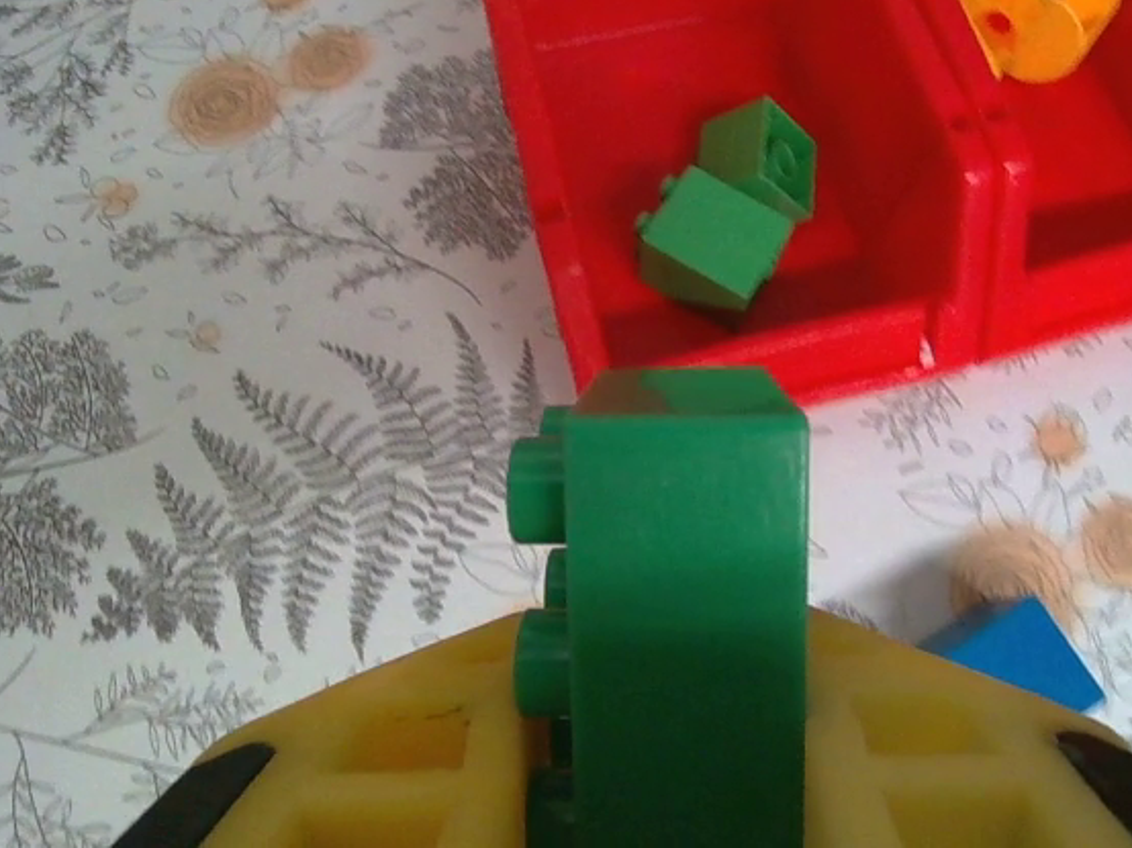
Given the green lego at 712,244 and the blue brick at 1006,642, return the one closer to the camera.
The blue brick
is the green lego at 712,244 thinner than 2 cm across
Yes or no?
No
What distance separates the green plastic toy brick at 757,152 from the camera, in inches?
10.3 in
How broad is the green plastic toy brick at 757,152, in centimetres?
4.2 cm
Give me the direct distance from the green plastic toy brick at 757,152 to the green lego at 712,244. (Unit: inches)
1.5 in
